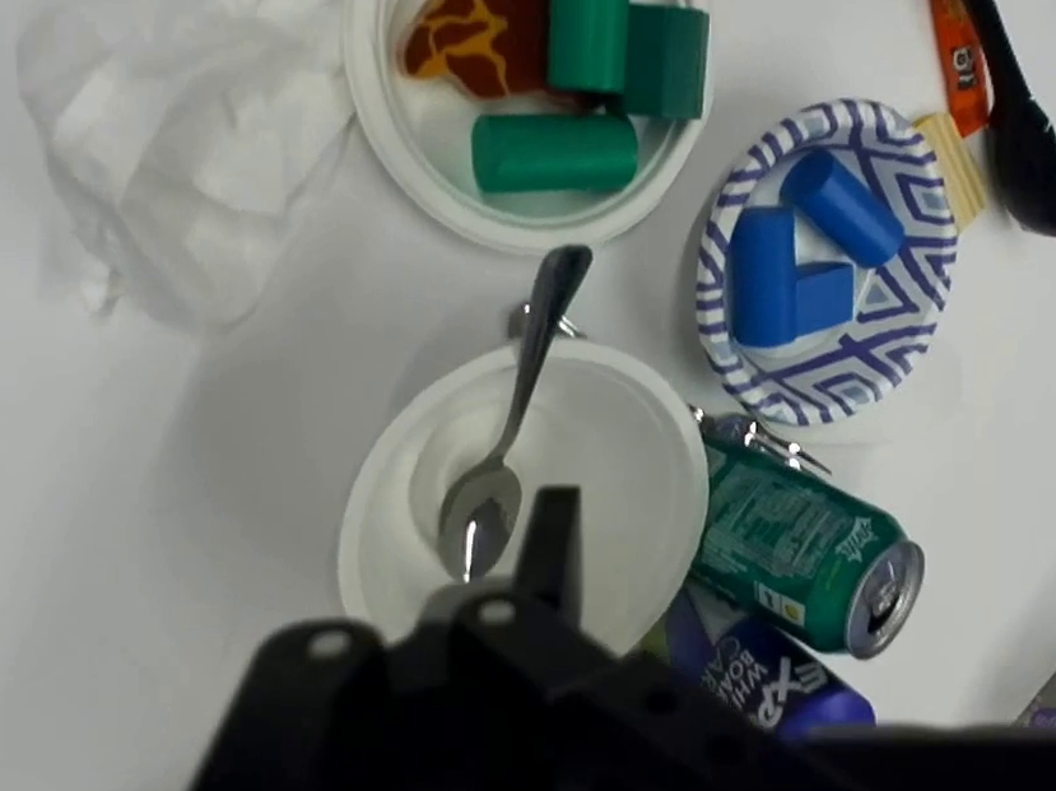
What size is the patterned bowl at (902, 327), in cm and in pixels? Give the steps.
Actual size ≈ 15.2 cm
Edges: (785, 424), (866, 100)
Size in the image = √((866 − 785)² + (424 − 100)²) = 334 px
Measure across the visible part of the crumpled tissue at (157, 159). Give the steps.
Actual size ≈ 10.1 cm
Edges: (53, 184), (351, 114)
Size in the image = √((351 − 53)² + (184 − 114)²) = 306 px
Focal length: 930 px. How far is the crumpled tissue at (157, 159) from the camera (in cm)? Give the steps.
Distance from the camera = focal length × actual size ÷ size in the image = 930 × 10.1 ÷ 306 = 30.7 cm
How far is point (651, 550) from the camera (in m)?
0.385
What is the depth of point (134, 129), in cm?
25.2
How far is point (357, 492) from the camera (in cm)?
31.3
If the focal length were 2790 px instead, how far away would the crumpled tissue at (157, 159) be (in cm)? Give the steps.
Distance from the camera = focal length × actual size ÷ size in the image = 2790 × 10.1 ÷ 306 = 92.1 cm
